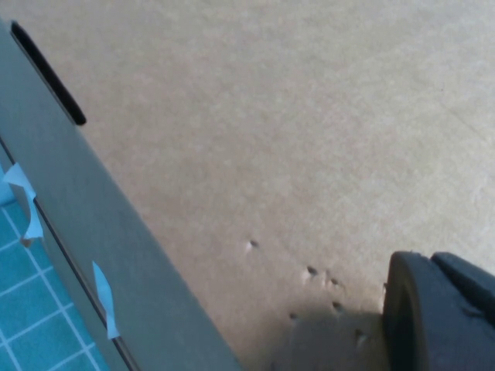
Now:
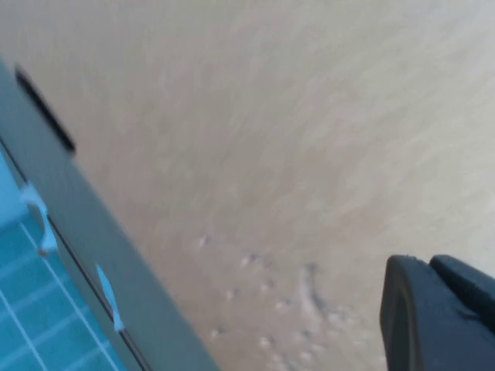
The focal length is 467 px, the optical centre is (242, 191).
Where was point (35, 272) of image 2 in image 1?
[14, 261]
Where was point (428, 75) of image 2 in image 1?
out of view
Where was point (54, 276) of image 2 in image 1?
[36, 267]
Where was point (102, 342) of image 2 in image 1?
[87, 344]
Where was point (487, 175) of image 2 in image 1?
out of view
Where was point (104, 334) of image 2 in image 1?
[88, 334]
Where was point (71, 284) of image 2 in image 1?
[54, 277]
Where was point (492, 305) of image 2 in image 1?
on the gripper
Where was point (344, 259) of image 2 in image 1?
hidden
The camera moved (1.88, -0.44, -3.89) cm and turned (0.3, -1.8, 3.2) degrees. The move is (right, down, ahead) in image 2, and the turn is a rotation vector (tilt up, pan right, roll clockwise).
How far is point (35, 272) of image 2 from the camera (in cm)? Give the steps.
Same point in image 1: (14, 261)
Lens distortion: small
Without the rotation = (14, 261) rotated by (-0.3, 1.8, -3.2) degrees = (36, 275)
Shift in y = 275 - 272 = 3 px, too small to triangulate
Depth by eye ~ 44.5 cm
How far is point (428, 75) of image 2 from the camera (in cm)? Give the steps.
Same point in image 1: out of view, so can't triangulate
Depth by eye ~ 22.2 cm
